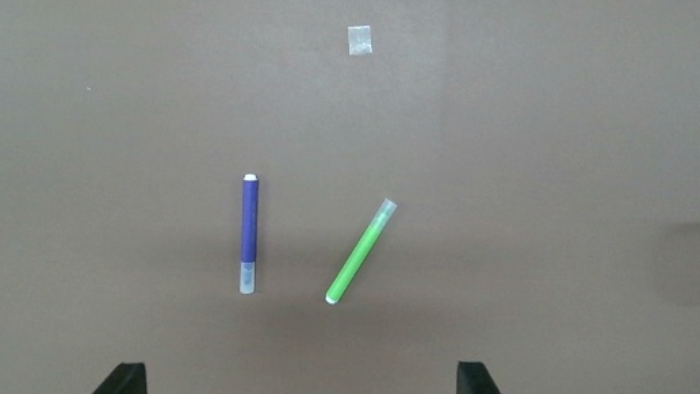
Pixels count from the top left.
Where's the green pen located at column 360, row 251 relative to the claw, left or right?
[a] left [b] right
[b] right
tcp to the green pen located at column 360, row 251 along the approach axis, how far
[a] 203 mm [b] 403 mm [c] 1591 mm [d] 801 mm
[b] 403 mm
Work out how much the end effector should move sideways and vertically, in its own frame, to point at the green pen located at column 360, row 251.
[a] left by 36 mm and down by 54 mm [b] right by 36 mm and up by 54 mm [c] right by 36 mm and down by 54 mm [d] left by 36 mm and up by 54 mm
[c] right by 36 mm and down by 54 mm
